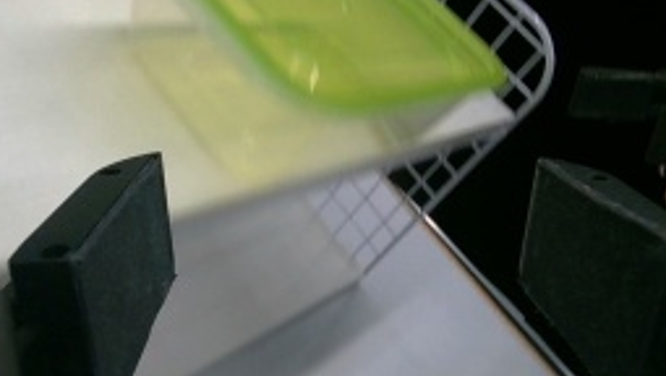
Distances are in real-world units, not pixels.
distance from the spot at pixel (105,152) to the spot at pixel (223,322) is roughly 22.9 centimeters
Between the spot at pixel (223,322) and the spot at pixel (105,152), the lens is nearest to the spot at pixel (105,152).
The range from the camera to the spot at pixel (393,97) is 19.7 centimeters.
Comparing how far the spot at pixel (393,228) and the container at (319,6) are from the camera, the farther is the spot at pixel (393,228).
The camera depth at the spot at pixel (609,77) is 28.7 centimeters.
